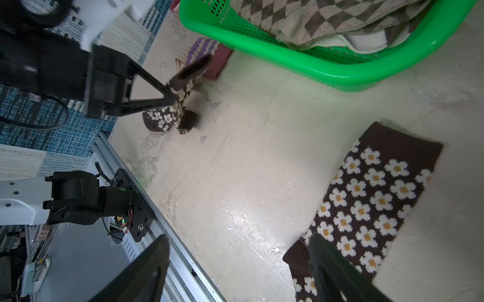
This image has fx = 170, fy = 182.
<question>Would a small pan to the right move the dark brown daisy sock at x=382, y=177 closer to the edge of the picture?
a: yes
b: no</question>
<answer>b</answer>
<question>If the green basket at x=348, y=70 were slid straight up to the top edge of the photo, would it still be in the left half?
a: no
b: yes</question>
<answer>a</answer>
